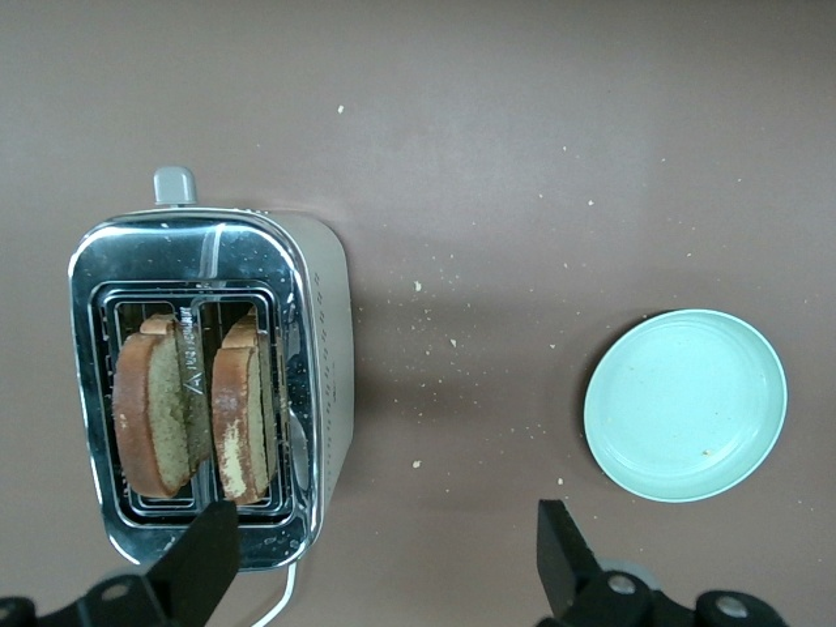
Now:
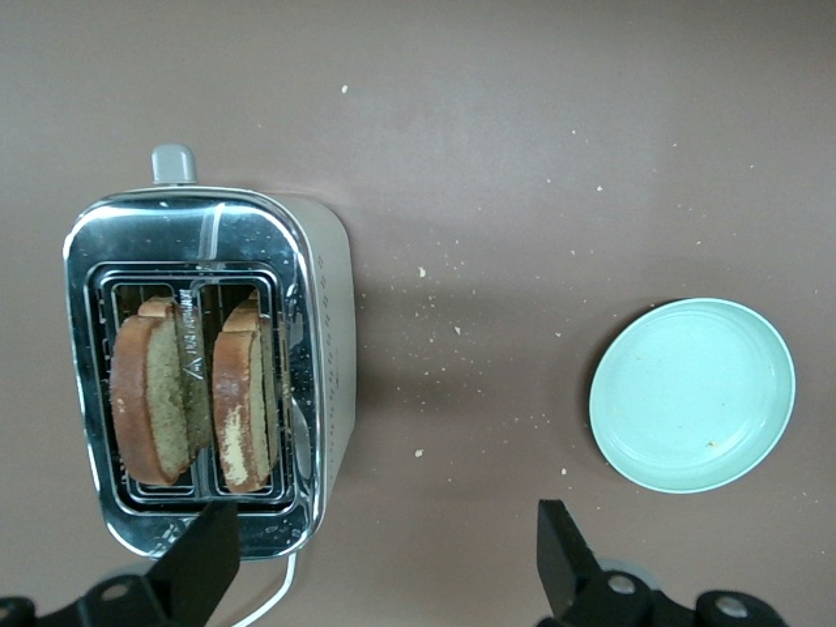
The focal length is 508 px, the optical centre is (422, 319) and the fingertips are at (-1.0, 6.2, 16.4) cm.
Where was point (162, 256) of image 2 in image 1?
[163, 275]
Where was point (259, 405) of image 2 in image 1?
[257, 419]
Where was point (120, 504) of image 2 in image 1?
[122, 517]
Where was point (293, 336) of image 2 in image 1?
[290, 351]
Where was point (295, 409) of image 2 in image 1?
[293, 422]
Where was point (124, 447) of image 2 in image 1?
[126, 461]
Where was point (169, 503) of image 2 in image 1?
[170, 516]
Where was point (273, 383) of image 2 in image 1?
[271, 397]
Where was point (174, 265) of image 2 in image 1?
[175, 284]
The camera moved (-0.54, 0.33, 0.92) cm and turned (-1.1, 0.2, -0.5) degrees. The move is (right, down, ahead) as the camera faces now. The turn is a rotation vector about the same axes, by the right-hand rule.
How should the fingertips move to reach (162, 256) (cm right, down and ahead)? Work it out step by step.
Same point in image 1: (163, 275)
Lens distortion: small
With the camera's turn undone = (163, 275) rotated by (1.1, -0.2, 0.5) degrees = (161, 263)
Shift in y = 263 - 256 = 7 px, too small to triangulate
Depth ~ 29.5 cm
Right of the camera = (x - centre x) * depth / focal length = (162 - 422) * 29.5 / 508 = -15.1 cm
Down from the camera = (y - centre y) * depth / focal length = (256 - 319) * 29.5 / 508 = -3.7 cm
From the fingertips = (right, down, depth) - fingertips = (-15.1, -3.7, 29.5) - (-1.0, 6.2, 16.4) = (-14.1, -9.9, 13.1) cm
Between the fingers? no
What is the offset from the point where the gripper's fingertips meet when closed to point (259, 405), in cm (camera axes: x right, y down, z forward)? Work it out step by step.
Same point in image 1: (257, 419)
Lens distortion: small
With the camera's turn undone = (257, 419) rotated by (1.1, -0.2, 0.5) degrees = (255, 408)
Shift in x = 255 - 259 = -4 px, too small to triangulate
Depth ~ 29.1 cm
Right of the camera = (x - centre x) * depth / focal length = (259 - 422) * 29.1 / 508 = -9.3 cm
Down from the camera = (y - centre y) * depth / focal length = (405 - 319) * 29.1 / 508 = 4.9 cm
From the fingertips = (right, down, depth) - fingertips = (-9.3, 4.9, 29.1) - (-1.0, 6.2, 16.4) = (-8.3, -1.3, 12.7) cm
Between the fingers? no
